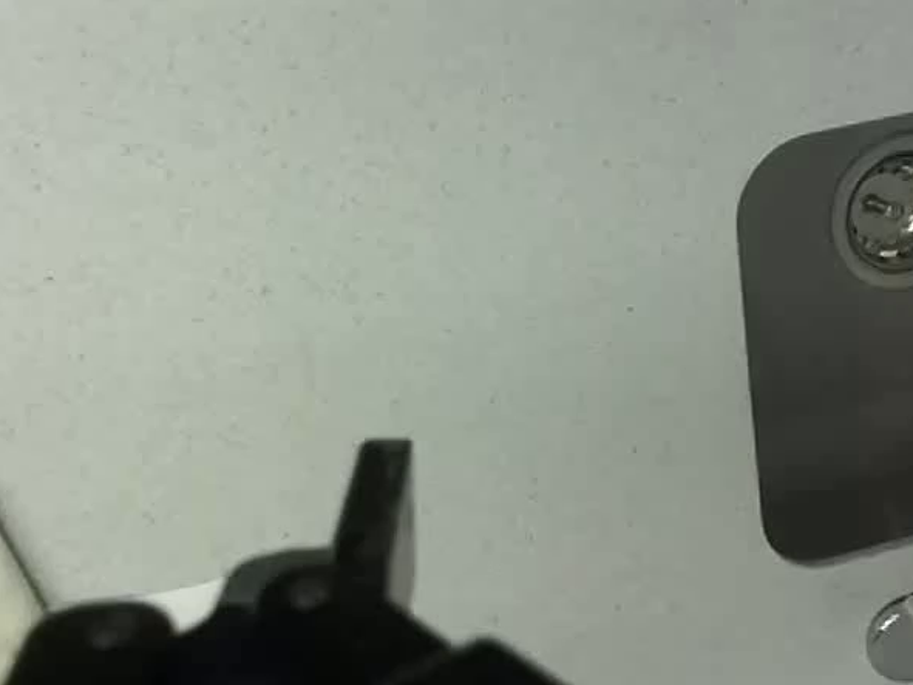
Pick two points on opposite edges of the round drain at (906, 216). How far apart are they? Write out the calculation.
True size ≈ 10.9 cm
Opposite edges: (906, 133), (906, 286)
Size in pixels = 286 - 133 = 153 px
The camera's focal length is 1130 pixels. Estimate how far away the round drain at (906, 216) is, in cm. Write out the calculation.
Distance from the camera = focal length * true size / size in pixels = 1130 * 10.9 / 153 = 80.5 cm
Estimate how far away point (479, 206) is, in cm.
58.7
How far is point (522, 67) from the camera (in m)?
0.567
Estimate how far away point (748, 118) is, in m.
0.597
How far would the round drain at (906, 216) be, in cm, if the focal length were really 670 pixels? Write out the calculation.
Distance from the camera = focal length * true size / size in pixels = 670 * 10.9 / 153 = 47.7 cm
